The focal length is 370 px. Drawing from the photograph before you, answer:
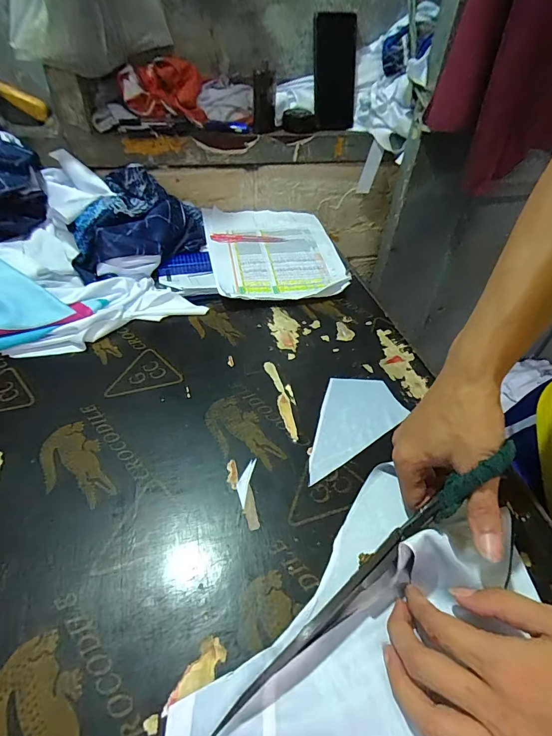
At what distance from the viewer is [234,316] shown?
564 millimetres

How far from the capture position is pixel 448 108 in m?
0.575

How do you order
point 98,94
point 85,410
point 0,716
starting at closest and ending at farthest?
point 0,716, point 85,410, point 98,94

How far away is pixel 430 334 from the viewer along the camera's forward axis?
1000 millimetres

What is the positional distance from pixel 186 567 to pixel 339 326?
1.225ft

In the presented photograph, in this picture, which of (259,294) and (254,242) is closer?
(259,294)

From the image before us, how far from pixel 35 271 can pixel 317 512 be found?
1.579ft

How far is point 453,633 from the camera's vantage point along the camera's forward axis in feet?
0.778

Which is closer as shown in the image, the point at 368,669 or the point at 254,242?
the point at 368,669

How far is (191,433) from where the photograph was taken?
0.408m

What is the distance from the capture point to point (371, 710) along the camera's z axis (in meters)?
0.253

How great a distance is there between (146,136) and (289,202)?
0.287m

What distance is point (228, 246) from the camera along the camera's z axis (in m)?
0.662

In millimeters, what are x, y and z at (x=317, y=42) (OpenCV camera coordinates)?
(71, -555, 637)

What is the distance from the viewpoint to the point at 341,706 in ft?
0.827

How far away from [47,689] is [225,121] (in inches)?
30.60

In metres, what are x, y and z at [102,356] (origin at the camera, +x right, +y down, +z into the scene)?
(-0.226, -0.015, 0.486)

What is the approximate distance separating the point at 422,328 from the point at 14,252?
88.9 centimetres

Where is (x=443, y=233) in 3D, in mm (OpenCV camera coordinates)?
(365, -293, 812)

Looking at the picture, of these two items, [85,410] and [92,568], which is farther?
[85,410]

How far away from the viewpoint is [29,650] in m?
0.266

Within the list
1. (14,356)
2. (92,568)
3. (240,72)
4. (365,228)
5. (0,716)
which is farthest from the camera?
(365,228)

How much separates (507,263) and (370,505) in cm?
23.8
